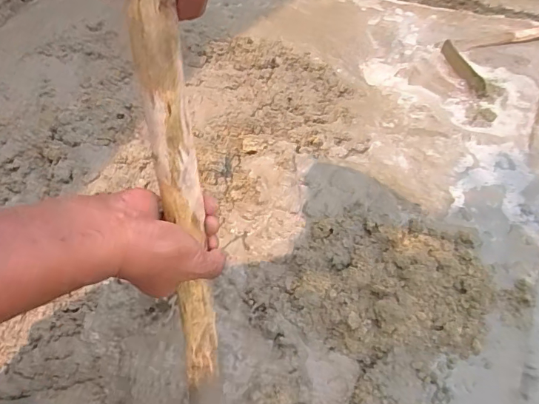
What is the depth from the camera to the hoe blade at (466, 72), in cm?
117.9
